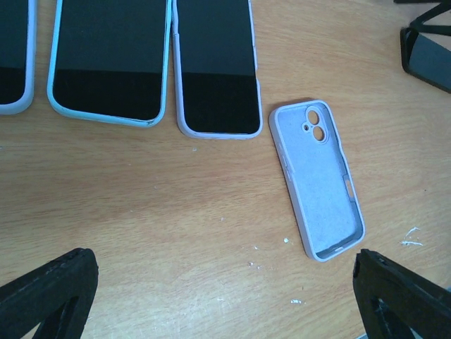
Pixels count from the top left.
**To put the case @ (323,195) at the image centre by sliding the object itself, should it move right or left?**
Left

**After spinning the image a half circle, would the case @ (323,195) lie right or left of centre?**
Left

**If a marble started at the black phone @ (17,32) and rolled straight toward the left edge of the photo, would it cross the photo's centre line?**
No

